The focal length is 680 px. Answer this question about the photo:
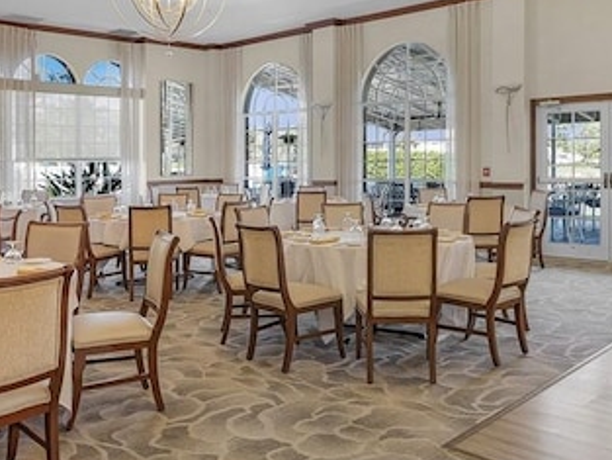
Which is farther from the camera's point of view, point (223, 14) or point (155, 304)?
point (223, 14)

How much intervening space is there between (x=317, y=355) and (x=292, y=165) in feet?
26.5

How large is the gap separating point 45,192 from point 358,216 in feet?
19.6

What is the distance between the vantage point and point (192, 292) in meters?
7.39

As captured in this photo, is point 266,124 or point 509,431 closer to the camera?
point 509,431

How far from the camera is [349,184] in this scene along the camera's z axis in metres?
11.6

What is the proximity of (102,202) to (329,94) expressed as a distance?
15.9 feet

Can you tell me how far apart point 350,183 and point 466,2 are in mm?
3484

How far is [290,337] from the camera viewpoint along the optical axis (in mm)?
4617

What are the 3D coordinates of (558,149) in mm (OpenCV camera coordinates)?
(3580, -1149, 9534)

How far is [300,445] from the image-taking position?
3.50m

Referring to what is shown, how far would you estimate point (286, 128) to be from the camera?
12.8m

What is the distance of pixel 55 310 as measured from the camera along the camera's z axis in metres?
2.89

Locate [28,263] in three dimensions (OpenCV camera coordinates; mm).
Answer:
(-1670, 193, 4105)

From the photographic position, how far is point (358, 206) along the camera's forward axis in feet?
24.0

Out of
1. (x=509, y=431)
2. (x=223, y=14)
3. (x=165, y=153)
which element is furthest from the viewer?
(x=165, y=153)

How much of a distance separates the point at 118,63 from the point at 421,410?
34.0 feet

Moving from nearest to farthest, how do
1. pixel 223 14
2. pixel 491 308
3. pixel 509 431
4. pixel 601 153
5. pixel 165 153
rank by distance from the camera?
1. pixel 509 431
2. pixel 491 308
3. pixel 601 153
4. pixel 223 14
5. pixel 165 153

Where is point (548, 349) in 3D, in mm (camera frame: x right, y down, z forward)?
(1802, 876, 5107)

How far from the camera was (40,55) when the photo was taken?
11.5 m

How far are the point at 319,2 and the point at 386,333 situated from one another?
6126mm

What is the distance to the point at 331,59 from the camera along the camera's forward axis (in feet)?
37.9

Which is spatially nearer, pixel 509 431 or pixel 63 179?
pixel 509 431
